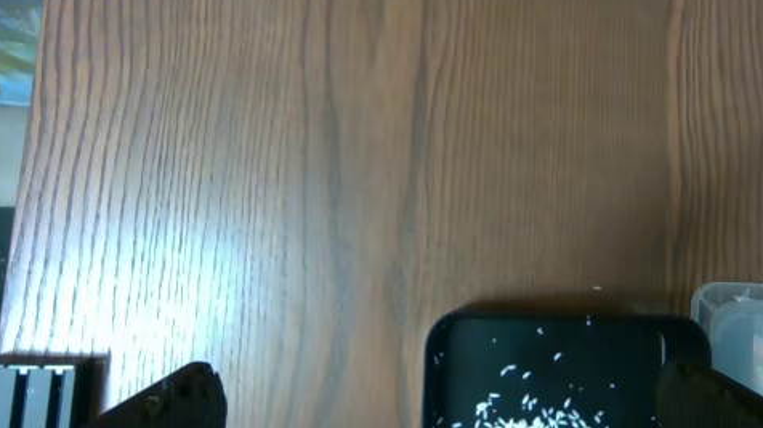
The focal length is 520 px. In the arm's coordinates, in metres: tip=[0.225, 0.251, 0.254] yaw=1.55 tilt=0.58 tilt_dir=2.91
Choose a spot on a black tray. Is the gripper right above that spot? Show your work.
Black tray: pixel (613, 348)
Where the gripper would land: (380, 296)
Gap right in the picture ≈ 0.166 m
Gap up in the picture ≈ -0.036 m
Picture right, in the arm's axes = (cos(yaw), sin(yaw)) = (cos(1.55), sin(1.55)) = (0.021, 1.000)
Picture up, in the arm's axes = (-sin(yaw), cos(yaw)) = (-1.000, 0.021)
Move = gap right * picture right + gap up * picture up = 0.166 * (0.021, 1.000) + (-0.036) * (-1.000, 0.021) = (0.039, 0.165) m
New position = tip + move = (0.225, 0.251) + (0.039, 0.165) = (0.264, 0.416) m
Distance to move = sqrt(0.039^2 + 0.165^2) = 0.170 m
Lined up (within 0.02 m)? 0.170 >= 0.02, so no
